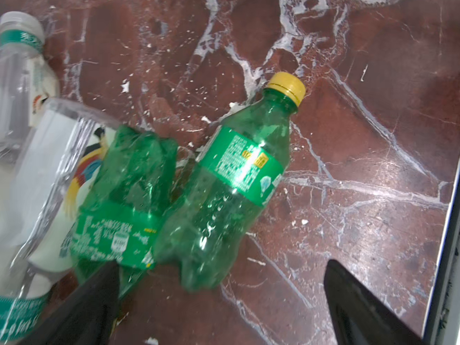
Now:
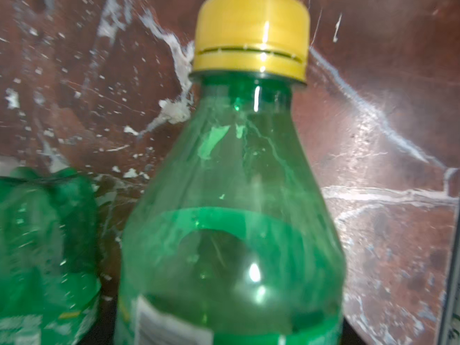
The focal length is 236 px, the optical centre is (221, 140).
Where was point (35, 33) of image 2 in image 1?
[150, 46]
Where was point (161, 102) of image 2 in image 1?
[231, 104]
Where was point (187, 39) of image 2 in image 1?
[256, 65]
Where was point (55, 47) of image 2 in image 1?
[163, 57]
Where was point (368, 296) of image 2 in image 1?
[372, 269]
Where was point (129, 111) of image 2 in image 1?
[207, 106]
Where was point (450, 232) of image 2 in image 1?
[441, 229]
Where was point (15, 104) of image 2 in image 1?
[126, 90]
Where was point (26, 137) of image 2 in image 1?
[130, 113]
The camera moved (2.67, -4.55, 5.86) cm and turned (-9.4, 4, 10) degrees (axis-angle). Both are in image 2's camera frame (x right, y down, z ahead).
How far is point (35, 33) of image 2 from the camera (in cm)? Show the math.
In image 1: (150, 46)
Lens distortion: small, but non-square pixels can throw off triangulation
Depth by eye ≈ 18.2 cm
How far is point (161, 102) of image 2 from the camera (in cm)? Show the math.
In image 1: (231, 104)
Lens distortion: small
Without the rotation = (231, 104) rotated by (9.4, -4, -10) degrees = (204, 63)
Parallax in x = 204 - 161 = 43 px
Pixels from centre = 204 - 221 = -17 px
Depth = (focal length * move right - pixels from centre * move ahead) / parallax = (236 * 2.67 - (-17) * 5.86) / 43 = (630.12 - (-99.62)) / 43 = 729.74 / 43 = 17.0 cm
